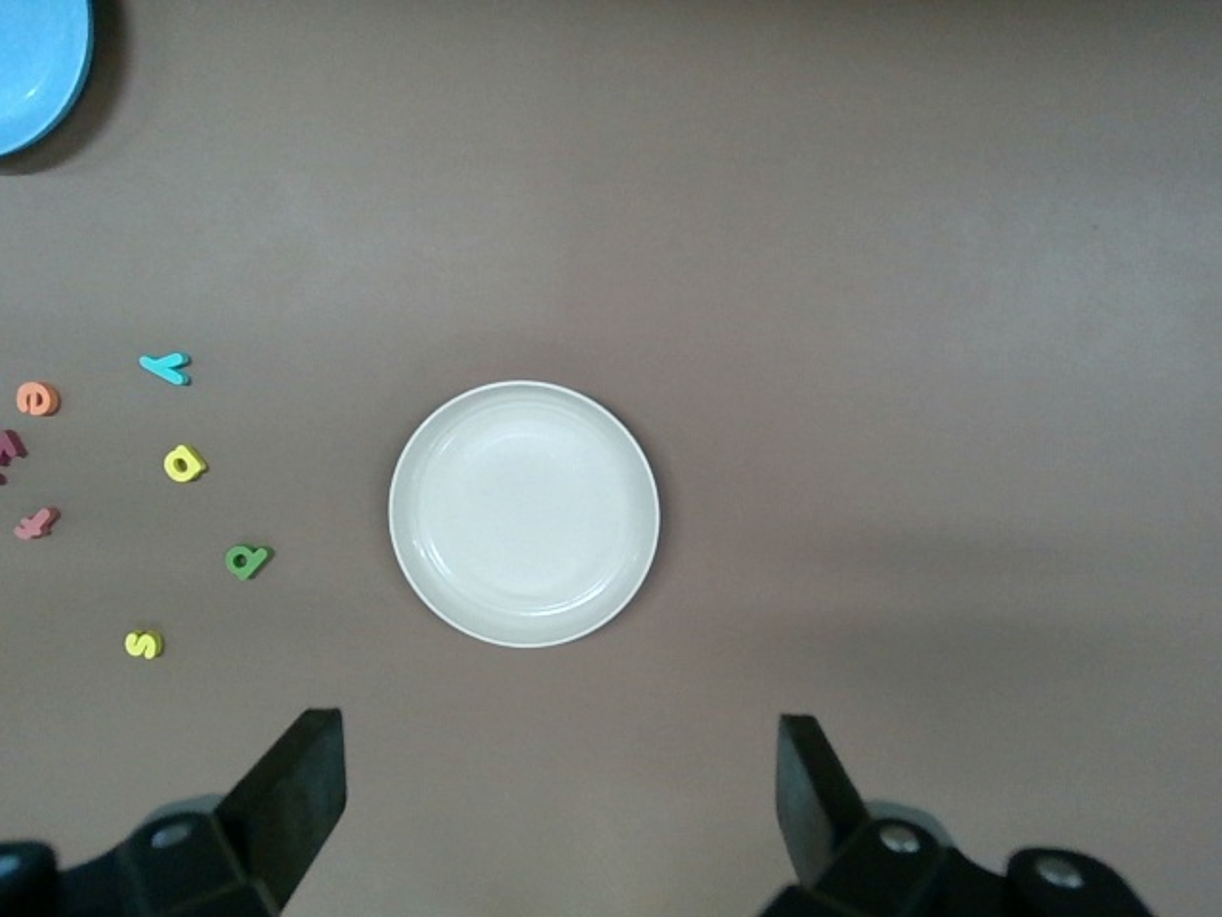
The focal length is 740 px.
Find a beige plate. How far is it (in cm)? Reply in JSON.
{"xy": [526, 512], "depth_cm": 56.1}
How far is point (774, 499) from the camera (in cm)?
55.8
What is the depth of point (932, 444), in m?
0.548
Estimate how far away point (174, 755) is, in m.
0.605
